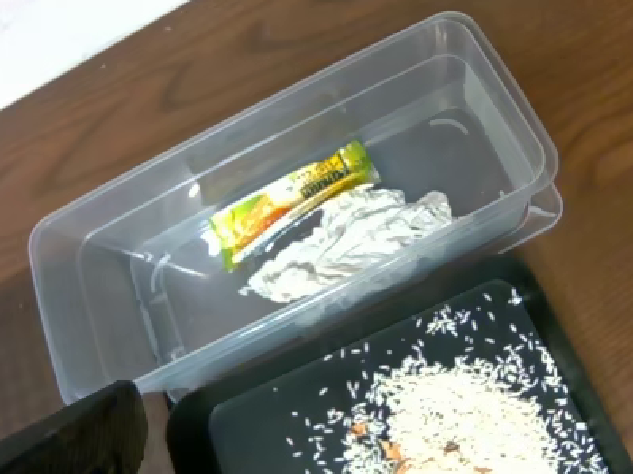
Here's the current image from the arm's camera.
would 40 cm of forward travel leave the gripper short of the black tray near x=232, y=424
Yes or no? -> No.
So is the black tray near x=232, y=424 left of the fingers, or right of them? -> left
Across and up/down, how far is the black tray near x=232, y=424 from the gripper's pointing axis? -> Left by 11.8 cm / down by 20.8 cm.
